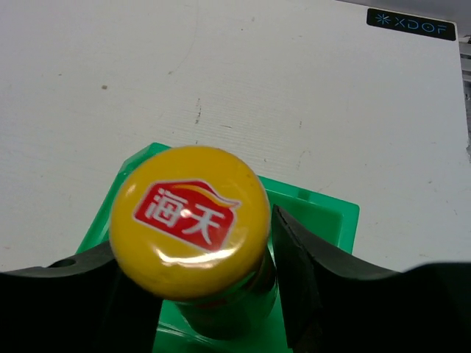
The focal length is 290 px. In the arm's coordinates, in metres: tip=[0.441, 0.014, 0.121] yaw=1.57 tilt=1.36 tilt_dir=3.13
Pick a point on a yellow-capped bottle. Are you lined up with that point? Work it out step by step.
Yellow-capped bottle: pixel (190, 226)
Where the gripper would land, going straight down: (225, 257)
Gap right in the image: about -0.007 m
Gap up in the image: about -0.030 m (measured in the arm's xy plane; from this camera angle, the point appears above the landing spot)
Image right, in the arm's axes = (cos(yaw), sin(yaw)) = (cos(1.57), sin(1.57)) = (0.001, 1.000)
Image up, in the arm's axes = (-sin(yaw), cos(yaw)) = (-1.000, 0.001)
Move = gap right * image right + gap up * image up = -0.007 * (0.001, 1.000) + (-0.030) * (-1.000, 0.001) = (0.030, -0.007) m
Target = tip + move = (0.441, 0.014) + (0.030, -0.007) = (0.471, 0.007) m
Distance to move = sqrt(0.030^2 + (-0.007)^2) = 0.031 m
Lined up (within 0.02 m)? 0.031 >= 0.02, so no
